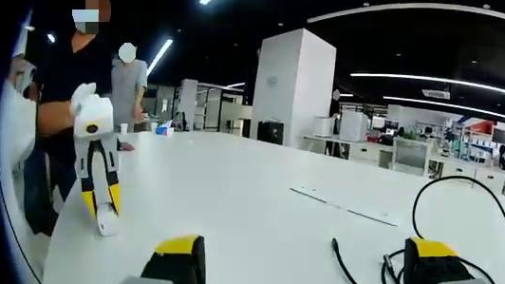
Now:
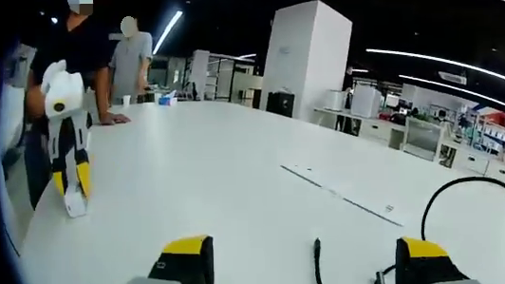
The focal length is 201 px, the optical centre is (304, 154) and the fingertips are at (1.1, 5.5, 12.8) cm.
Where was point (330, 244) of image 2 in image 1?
[343, 241]
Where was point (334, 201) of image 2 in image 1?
[340, 213]
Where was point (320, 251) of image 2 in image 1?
[338, 246]
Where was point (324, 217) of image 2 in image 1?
[334, 224]
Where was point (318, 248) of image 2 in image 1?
[336, 244]
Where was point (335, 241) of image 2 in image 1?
[347, 240]
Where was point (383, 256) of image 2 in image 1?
[386, 247]
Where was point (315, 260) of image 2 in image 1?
[336, 252]
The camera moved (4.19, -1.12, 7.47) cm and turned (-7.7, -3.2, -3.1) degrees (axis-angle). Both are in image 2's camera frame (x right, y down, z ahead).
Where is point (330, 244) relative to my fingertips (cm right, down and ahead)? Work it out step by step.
Same point in image 1: (343, 241)
Lens distortion: too large to triangulate
Estimated depth ≈ 23.9 cm
Right of the camera ≈ 3.3 cm
Down from the camera ≈ 11.6 cm
Offset = (right, down, depth) - fingertips = (3.3, 11.6, 23.9) - (1.1, 5.5, 12.8) = (2.2, 6.1, 11.1) cm
Between the fingers? no
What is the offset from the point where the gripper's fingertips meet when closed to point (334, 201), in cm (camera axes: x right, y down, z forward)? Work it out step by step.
Same point in image 1: (340, 213)
Lens distortion: too large to triangulate
Estimated depth ≈ 34.8 cm
Right of the camera ≈ 5.3 cm
Down from the camera ≈ 8.4 cm
Offset = (right, down, depth) - fingertips = (5.3, 8.4, 34.8) - (1.1, 5.5, 12.8) = (4.2, 2.9, 22.0) cm
Between the fingers? no
